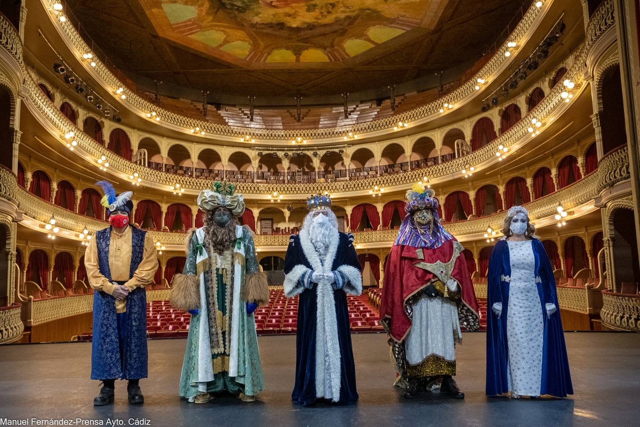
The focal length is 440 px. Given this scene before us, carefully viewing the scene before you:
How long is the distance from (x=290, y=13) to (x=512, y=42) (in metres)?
8.76

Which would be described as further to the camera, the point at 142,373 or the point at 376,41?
the point at 376,41

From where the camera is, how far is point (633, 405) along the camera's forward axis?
329cm

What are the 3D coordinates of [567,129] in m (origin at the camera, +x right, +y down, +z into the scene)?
(7.42, -2.52, 13.31)

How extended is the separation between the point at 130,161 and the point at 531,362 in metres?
18.4

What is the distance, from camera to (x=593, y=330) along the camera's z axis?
7.38m

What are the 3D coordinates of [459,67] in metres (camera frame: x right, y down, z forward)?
(7.24, -7.59, 23.05)

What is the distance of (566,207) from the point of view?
12.5 metres

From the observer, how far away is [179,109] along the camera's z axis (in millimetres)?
23578

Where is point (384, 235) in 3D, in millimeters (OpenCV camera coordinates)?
(3068, 1053, 21219)

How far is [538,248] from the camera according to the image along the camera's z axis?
3793 millimetres

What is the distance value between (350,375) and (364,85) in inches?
918

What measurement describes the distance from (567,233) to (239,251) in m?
14.2

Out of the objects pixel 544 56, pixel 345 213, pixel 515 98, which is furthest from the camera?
pixel 345 213

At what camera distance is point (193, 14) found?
57.8 feet

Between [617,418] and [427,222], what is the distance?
1942mm

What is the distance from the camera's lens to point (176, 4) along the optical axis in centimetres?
1673

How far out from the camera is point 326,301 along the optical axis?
3621 mm

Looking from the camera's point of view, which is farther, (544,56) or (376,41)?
(376,41)

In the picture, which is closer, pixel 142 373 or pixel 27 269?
pixel 142 373

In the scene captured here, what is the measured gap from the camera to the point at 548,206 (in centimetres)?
1356

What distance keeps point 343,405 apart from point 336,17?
18.0 meters

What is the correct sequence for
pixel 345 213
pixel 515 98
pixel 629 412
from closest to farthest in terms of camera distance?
pixel 629 412 → pixel 515 98 → pixel 345 213
